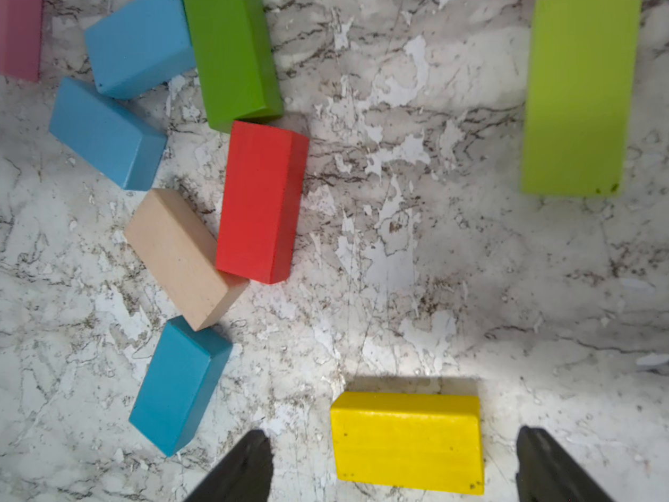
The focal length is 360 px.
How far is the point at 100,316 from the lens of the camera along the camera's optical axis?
0.223 meters

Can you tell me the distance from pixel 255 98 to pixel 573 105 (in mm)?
118

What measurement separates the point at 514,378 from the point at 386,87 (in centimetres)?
12.0

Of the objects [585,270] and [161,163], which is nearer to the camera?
[585,270]

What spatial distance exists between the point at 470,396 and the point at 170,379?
140 millimetres

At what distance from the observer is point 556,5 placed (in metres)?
0.103

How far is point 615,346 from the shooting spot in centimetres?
11.6

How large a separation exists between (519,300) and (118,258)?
0.673 feet

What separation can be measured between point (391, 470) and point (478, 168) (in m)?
0.117

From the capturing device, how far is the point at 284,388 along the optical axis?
6.96 inches

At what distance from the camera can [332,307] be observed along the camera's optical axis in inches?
6.40

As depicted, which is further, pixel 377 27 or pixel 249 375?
pixel 249 375

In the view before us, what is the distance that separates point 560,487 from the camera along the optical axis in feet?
0.233

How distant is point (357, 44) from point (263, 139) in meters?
0.053

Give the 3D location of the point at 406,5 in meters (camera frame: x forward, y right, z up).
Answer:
(0.137, 0.029, 0.090)

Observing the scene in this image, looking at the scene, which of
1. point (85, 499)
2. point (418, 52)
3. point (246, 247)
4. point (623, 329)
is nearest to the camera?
point (623, 329)

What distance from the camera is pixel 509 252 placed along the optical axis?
129 millimetres

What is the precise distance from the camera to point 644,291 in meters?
0.111

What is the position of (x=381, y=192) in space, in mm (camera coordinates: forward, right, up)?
(148, 21, 23)

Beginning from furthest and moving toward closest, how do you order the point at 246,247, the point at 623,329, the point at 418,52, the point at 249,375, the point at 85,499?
the point at 85,499
the point at 249,375
the point at 246,247
the point at 418,52
the point at 623,329

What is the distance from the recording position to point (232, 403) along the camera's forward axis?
191 mm

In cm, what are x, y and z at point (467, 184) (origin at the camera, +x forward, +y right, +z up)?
(13.3, 5.2, 2.4)

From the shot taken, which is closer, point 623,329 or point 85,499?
point 623,329
